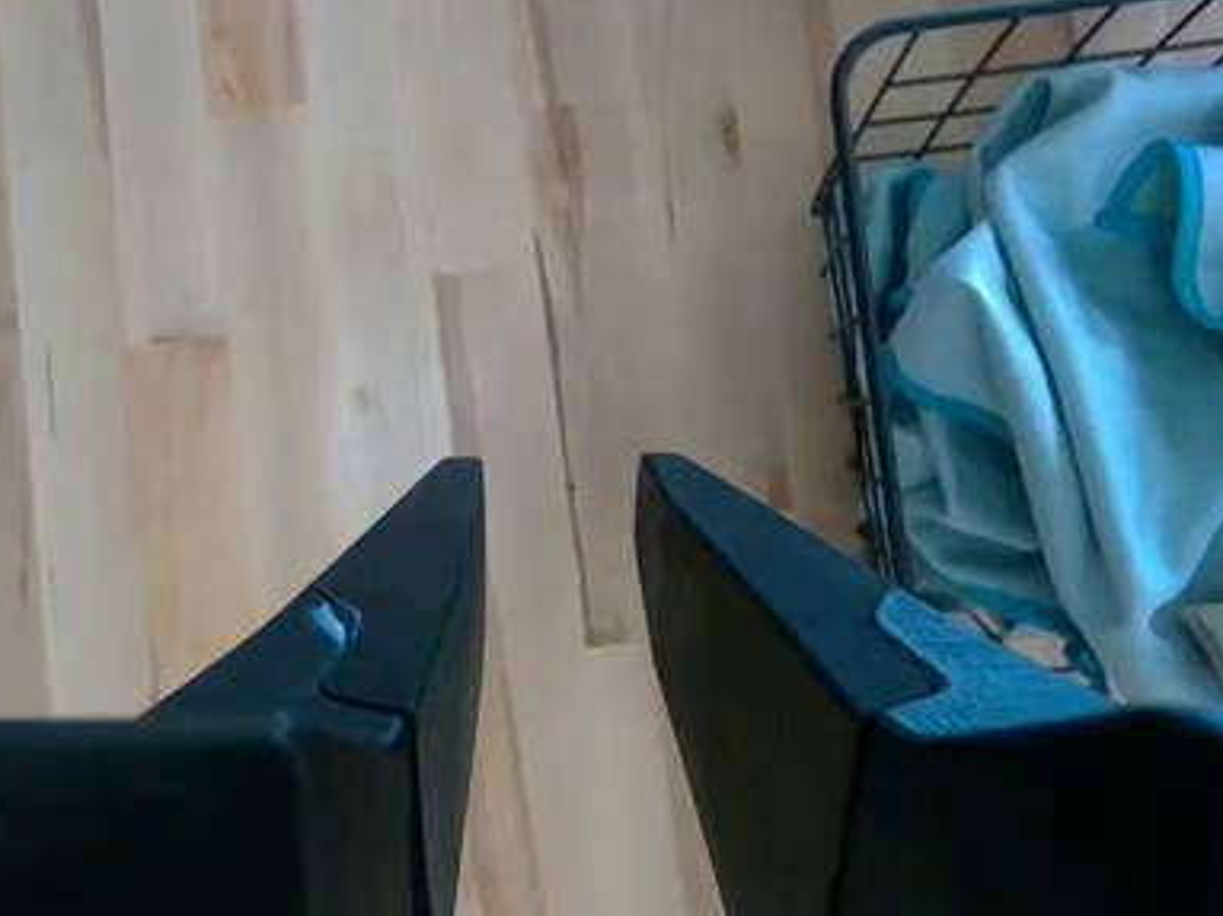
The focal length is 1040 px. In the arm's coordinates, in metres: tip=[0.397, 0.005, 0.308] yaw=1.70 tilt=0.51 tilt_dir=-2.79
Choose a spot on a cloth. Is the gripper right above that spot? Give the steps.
Cloth: at (1119, 419)
Spot straight below the gripper: (608, 496)
Gap right in the picture ≈ 0.143 m
Gap up in the picture ≈ 0.022 m
Picture right, in the arm's axes = (cos(yaw), sin(yaw)) = (cos(1.70), sin(1.70)) = (-0.129, 0.992)
Picture up, in the arm's axes = (-sin(yaw), cos(yaw)) = (-0.992, -0.129)
Move = gap right × picture right + gap up × picture up = 0.143 × (-0.129, 0.992) + 0.022 × (-0.992, -0.129) = (-0.040, 0.139) m
Target = tip + move = (0.397, 0.005) + (-0.040, 0.139) = (0.357, 0.144) m
Distance to move = √((-0.040)² + 0.139²) = 0.145 m
Lined up (within 0.02 m)? 0.145 ≥ 0.02, so no
